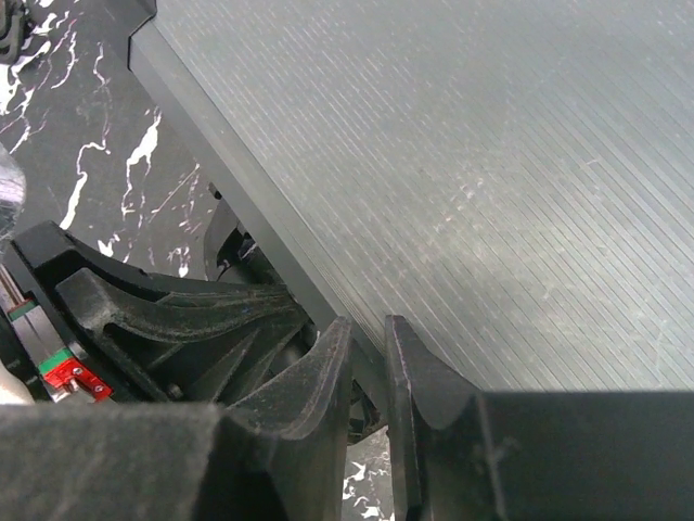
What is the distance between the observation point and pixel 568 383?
0.437ft

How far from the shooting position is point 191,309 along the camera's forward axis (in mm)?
179

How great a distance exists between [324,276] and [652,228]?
10.3 cm

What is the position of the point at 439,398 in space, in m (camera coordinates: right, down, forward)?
(0.016, 0.024, 0.080)

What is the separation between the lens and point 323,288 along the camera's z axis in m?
0.162

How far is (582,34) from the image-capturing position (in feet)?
0.484

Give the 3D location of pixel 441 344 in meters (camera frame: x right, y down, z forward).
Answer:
(0.030, 0.026, 0.146)

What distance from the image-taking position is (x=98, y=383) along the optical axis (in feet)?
0.437

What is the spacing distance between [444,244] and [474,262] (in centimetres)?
1.1

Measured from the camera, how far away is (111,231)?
30.4cm

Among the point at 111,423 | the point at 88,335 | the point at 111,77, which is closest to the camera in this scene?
the point at 111,423

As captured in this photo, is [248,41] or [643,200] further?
[248,41]

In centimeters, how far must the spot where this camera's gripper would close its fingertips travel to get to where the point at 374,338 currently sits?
0.7

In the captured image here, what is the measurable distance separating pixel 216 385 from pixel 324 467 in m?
0.130

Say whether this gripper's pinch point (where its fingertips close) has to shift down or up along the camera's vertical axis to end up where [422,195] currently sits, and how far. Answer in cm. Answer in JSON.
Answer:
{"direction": "up", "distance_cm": 4.2}

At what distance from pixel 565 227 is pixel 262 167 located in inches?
4.18

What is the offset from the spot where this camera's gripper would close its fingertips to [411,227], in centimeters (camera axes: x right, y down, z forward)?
(1.5, -3.1, 0.6)

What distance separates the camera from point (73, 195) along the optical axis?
0.314 m

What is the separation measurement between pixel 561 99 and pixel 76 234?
29.4 centimetres

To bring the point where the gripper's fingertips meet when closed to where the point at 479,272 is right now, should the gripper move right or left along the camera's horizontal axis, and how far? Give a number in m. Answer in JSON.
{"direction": "right", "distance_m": 0.035}

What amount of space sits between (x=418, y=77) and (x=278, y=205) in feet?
0.218

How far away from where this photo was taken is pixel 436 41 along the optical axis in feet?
0.537

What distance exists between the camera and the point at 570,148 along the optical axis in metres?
0.142

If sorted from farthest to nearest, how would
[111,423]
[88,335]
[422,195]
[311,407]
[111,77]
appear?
[111,77]
[422,195]
[88,335]
[311,407]
[111,423]

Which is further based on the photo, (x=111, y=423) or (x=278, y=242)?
(x=278, y=242)

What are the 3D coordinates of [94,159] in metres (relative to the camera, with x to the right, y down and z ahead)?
(-0.162, -0.065, 0.312)
